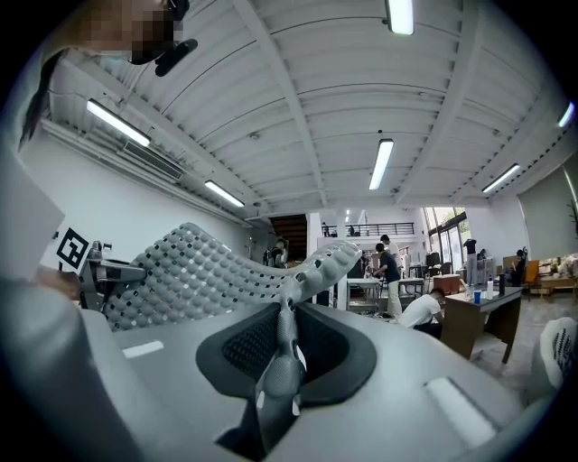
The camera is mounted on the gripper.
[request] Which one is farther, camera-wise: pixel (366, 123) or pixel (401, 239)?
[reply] Pixel (401, 239), by depth.
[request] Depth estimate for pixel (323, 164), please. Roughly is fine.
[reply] Close to 2.3 m.
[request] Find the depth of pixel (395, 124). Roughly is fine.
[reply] The depth is 1.2 m.
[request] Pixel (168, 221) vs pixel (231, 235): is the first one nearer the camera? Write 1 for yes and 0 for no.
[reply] 1
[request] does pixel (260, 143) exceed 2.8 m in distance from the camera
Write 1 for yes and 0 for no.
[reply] 0
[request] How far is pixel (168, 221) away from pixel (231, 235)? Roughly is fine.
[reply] 2.2 m
